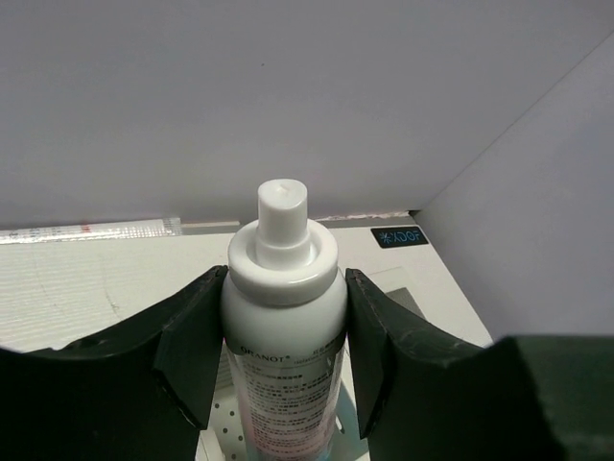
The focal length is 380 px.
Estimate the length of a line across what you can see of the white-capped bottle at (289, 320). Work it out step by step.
Actual size: about 3.9 cm
Endpoints: (223, 320), (344, 320)
Size in pixels = 344 - 223 = 121 px
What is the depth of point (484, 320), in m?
0.560
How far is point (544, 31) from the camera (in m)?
0.379
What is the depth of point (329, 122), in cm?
36.6
